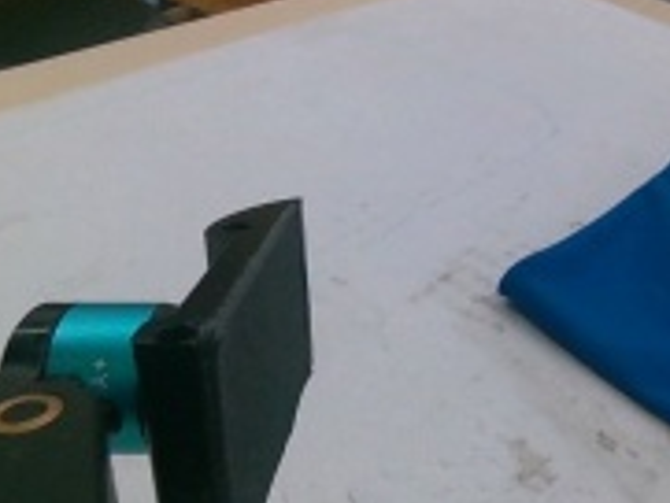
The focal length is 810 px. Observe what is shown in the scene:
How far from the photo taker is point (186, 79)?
1.577 feet

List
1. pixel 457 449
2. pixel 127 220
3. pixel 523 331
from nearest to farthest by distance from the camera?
pixel 457 449, pixel 523 331, pixel 127 220

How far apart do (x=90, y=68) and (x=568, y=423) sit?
34.6 centimetres

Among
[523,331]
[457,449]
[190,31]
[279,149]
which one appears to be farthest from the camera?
[190,31]

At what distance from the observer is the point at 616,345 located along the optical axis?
30.8 cm

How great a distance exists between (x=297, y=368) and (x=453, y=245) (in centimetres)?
26.8

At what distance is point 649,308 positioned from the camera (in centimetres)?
32.3

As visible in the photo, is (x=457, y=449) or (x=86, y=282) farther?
(x=86, y=282)

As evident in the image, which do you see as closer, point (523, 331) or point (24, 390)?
point (24, 390)

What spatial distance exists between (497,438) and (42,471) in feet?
0.76

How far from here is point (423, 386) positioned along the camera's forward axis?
29.6 cm

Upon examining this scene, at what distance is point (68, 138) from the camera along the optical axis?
0.42 m

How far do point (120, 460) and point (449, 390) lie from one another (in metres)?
0.11

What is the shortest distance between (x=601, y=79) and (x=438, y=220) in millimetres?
205

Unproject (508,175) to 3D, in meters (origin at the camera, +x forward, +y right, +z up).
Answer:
(0.410, 0.091, 0.039)

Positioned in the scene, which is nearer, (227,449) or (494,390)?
(227,449)

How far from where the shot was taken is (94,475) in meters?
0.06

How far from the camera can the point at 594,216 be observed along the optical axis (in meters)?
0.39

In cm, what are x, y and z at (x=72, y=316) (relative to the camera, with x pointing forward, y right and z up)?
(8.9, -2.7, -0.7)

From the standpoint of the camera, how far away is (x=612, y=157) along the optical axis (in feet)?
1.41

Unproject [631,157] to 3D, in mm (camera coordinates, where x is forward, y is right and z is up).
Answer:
(431, 166, 53)

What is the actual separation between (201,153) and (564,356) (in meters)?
0.21

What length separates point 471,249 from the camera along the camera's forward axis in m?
0.36
